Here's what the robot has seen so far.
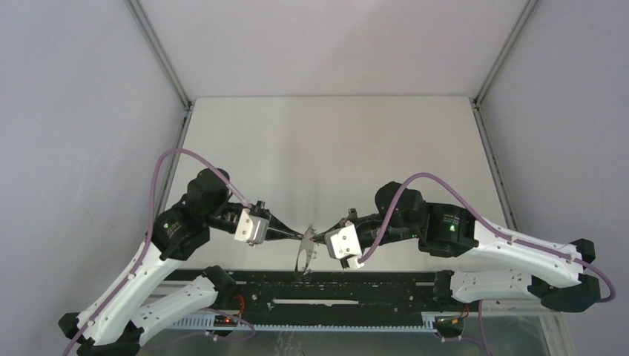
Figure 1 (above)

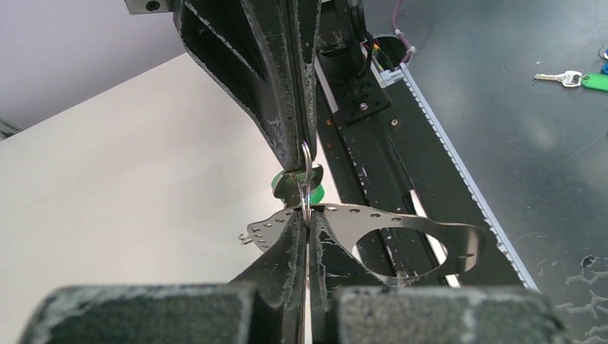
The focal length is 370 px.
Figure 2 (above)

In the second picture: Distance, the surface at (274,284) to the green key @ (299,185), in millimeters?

Approximately 77 millimetres

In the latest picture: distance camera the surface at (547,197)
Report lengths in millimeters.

Approximately 405 millimetres

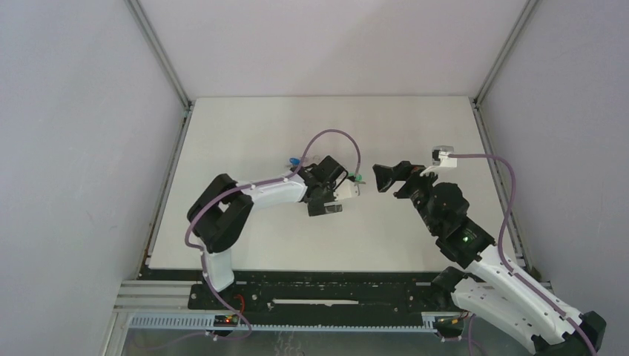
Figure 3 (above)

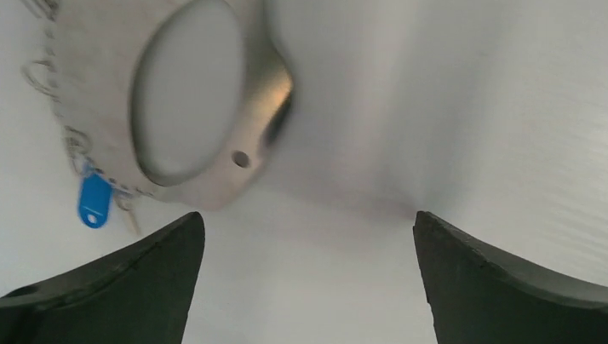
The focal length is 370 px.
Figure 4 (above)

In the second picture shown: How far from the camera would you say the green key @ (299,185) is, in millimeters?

Approximately 152 millimetres

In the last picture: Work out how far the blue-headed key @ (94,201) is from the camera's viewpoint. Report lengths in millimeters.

Approximately 225 millimetres

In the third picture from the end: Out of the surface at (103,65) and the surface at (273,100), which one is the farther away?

The surface at (103,65)

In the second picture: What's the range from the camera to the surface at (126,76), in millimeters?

Approximately 849 millimetres

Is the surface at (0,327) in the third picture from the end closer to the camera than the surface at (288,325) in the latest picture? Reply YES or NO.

NO

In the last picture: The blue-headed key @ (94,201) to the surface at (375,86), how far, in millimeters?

Approximately 187 millimetres

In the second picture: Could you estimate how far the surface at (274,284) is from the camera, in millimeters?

Approximately 78 millimetres

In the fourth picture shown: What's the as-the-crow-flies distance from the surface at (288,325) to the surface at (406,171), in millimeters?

Approximately 158 millimetres

